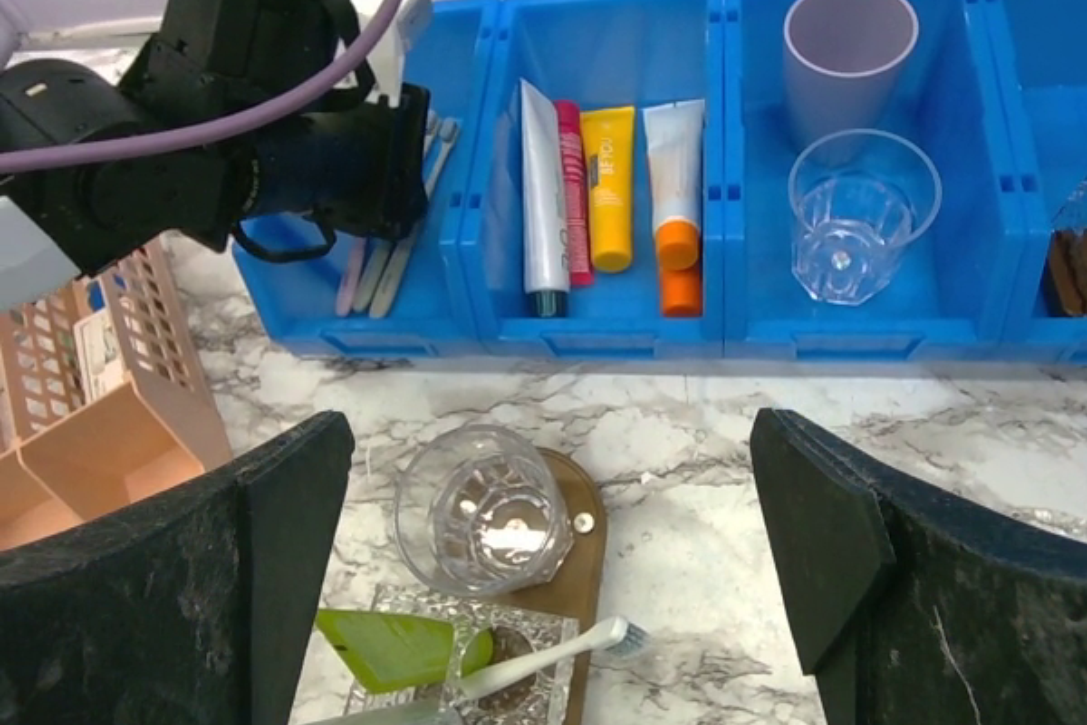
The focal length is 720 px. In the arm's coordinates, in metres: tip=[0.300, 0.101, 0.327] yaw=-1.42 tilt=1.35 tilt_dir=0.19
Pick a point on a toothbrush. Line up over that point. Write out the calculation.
Toothbrush: at (613, 635)
Spot straight below the gripper: (666, 595)
Gap right in the picture ≈ -0.008 m
Gap up in the picture ≈ -0.033 m
Picture right, in the arm's axes = (cos(yaw), sin(yaw)) = (cos(-1.42), sin(-1.42)) = (0.150, -0.989)
Picture up, in the arm's axes = (-sin(yaw), cos(yaw)) = (0.989, 0.150)
Move = gap right × picture right + gap up × picture up = -0.008 × (0.150, -0.989) + (-0.033) × (0.989, 0.150) = (-0.034, 0.003) m
New position = tip + move = (0.300, 0.101) + (-0.034, 0.003) = (0.266, 0.104) m
Length of the move = √((-0.034)² + 0.003²) = 0.034 m
Already lined up (within 0.02 m)? 0.034 ≥ 0.02, so no
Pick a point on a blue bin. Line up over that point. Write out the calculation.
Blue bin: at (638, 46)
Spot straight below the gripper: (666, 595)
Gap right in the picture ≈ 0.012 m, after correcting for the viewing angle (in raw pixels, the point is left of the landing spot)
Gap up in the picture ≈ 0.363 m
Picture right, in the arm's axes = (cos(yaw), sin(yaw)) = (cos(-1.42), sin(-1.42)) = (0.150, -0.989)
Picture up, in the arm's axes = (-sin(yaw), cos(yaw)) = (0.989, 0.150)
Move = gap right × picture right + gap up × picture up = 0.012 × (0.150, -0.989) + 0.363 × (0.989, 0.150) = (0.361, 0.043) m
New position = tip + move = (0.300, 0.101) + (0.361, 0.043) = (0.661, 0.144) m
Length of the move = √(0.361² + 0.043²) = 0.364 m
Already lined up (within 0.02 m)? 0.364 ≥ 0.02, so no
